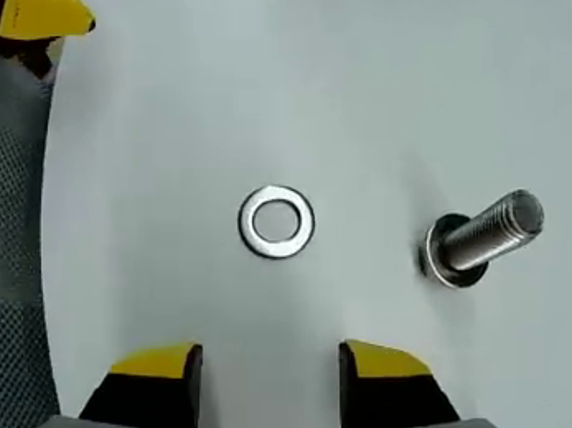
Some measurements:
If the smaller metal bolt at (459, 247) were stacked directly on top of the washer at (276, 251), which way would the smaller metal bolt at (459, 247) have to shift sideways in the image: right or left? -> Left
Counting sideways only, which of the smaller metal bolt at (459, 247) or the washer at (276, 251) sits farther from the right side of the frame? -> The washer
